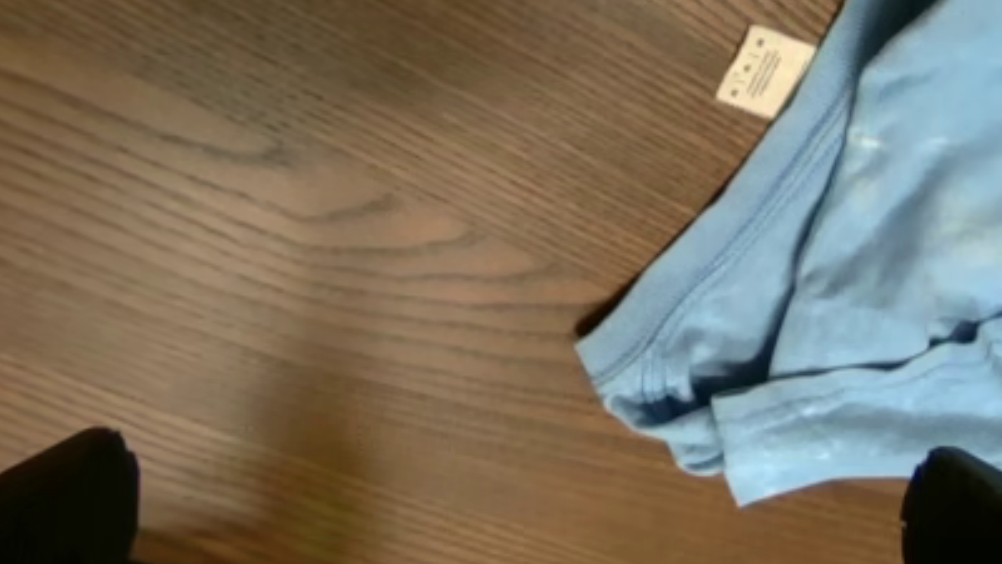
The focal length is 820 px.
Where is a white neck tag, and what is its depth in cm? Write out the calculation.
Location: (767, 71)
Opposite edges: (745, 112), (783, 36)
Apparent size = √((783 - 745)² + (112 - 36)²) = 85 px
Physical size ≈ 2.6 cm
Distance from the camera = focal length × physical size / apparent size = 820 × 2.6 / 85 = 25.1 cm
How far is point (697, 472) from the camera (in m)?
0.326
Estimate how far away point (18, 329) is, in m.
0.281
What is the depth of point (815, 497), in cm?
35.4
